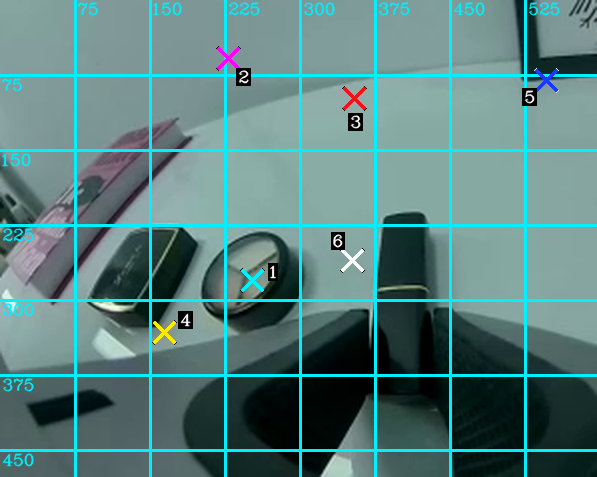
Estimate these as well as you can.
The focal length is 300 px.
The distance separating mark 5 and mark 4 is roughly 32 cm.
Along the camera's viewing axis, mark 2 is 36 cm out.
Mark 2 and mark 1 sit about 33 cm from each other.
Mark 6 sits 15 cm from the camera.
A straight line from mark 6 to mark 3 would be 19 cm long.
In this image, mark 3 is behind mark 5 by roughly 11 cm.
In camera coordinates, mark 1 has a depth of 15 cm.
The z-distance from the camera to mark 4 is 18 cm.
